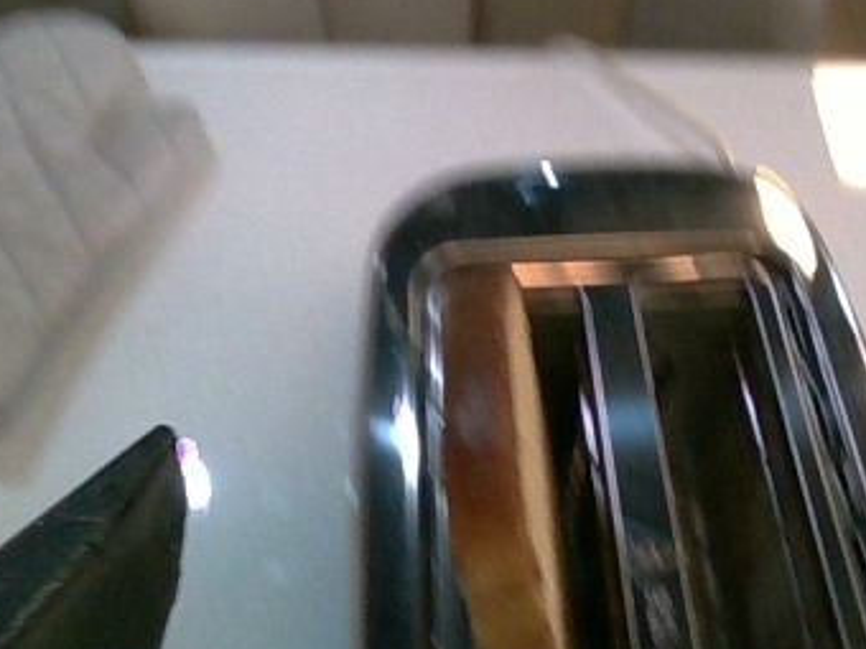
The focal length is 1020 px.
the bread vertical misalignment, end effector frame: 10.0 cm down.
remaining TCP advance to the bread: 9.5 cm.
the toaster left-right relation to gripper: Left.
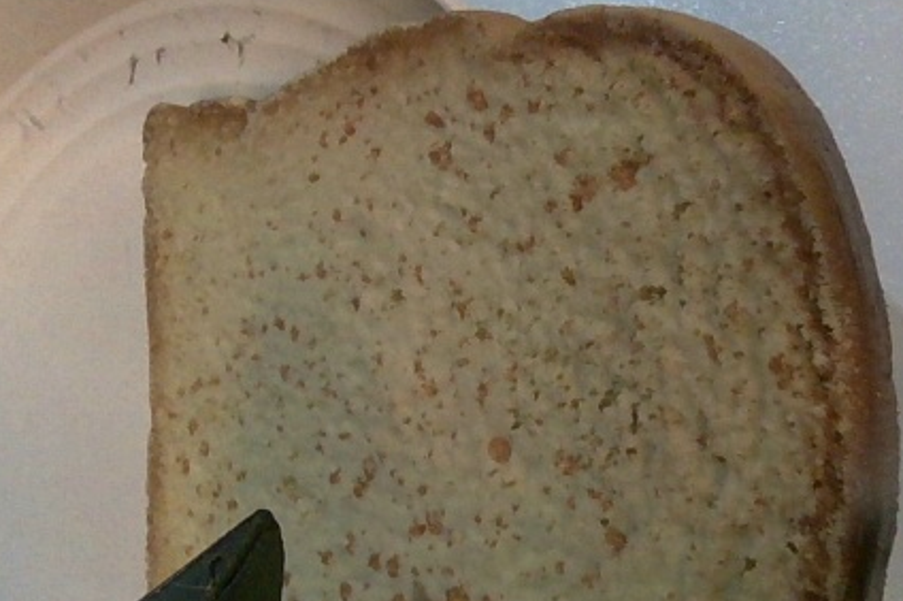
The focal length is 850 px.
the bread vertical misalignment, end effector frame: 0.7 cm up.
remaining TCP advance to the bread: 1.8 cm.
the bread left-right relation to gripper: Left.
